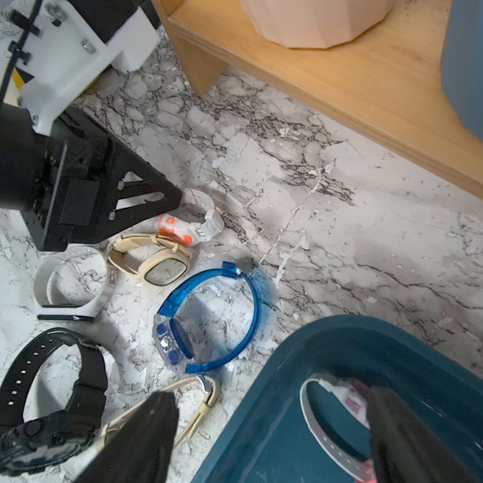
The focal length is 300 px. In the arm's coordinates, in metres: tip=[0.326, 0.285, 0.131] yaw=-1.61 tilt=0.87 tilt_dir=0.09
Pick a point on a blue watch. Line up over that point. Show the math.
Blue watch: at (174, 347)
Where the gripper would land: (287, 392)
Error right in the picture ≈ -0.072 m
Error up in the picture ≈ 0.024 m
Picture right, in the arm's axes = (cos(yaw), sin(yaw)) = (cos(-1.61), sin(-1.61)) = (-0.039, -0.999)
Picture up, in the arm's axes = (-sin(yaw), cos(yaw)) = (0.999, -0.039)
Move = error right × picture right + error up × picture up = -0.072 × (-0.039, -0.999) + 0.024 × (0.999, -0.039) = (0.027, 0.071) m
Target = tip + move = (0.326, 0.285) + (0.027, 0.071) = (0.353, 0.356) m
Length of the move = √(0.027² + 0.071²) = 0.076 m
Lined up to begin with (within 0.02 m)? 0.076 ≥ 0.02, so no
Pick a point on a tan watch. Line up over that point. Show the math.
Tan watch: at (167, 264)
Where the gripper would land: (287, 392)
Error right in the picture ≈ -0.092 m
Error up in the picture ≈ 0.083 m
Picture right, in the arm's axes = (cos(yaw), sin(yaw)) = (cos(-1.61), sin(-1.61)) = (-0.039, -0.999)
Picture up, in the arm's axes = (-sin(yaw), cos(yaw)) = (0.999, -0.039)
Move = error right × picture right + error up × picture up = -0.092 × (-0.039, -0.999) + 0.083 × (0.999, -0.039) = (0.087, 0.089) m
Target = tip + move = (0.326, 0.285) + (0.087, 0.089) = (0.413, 0.374) m
Length of the move = √(0.087² + 0.089²) = 0.124 m
Lined up to begin with (within 0.02 m)? 0.124 ≥ 0.02, so no
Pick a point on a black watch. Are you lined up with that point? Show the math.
Black watch: at (26, 446)
Where the gripper would land: (287, 392)
Error right in the picture ≈ -0.149 m
Error up in the picture ≈ -0.028 m
Picture right, in the arm's axes = (cos(yaw), sin(yaw)) = (cos(-1.61), sin(-1.61)) = (-0.039, -0.999)
Picture up, in the arm's axes = (-sin(yaw), cos(yaw)) = (0.999, -0.039)
Move = error right × picture right + error up × picture up = -0.149 × (-0.039, -0.999) + (-0.028) × (0.999, -0.039) = (-0.022, 0.150) m
Target = tip + move = (0.326, 0.285) + (-0.022, 0.150) = (0.304, 0.435) m
Length of the move = √((-0.022)² + 0.150²) = 0.152 m
Lined up (within 0.02 m)? 0.152 ≥ 0.02, so no
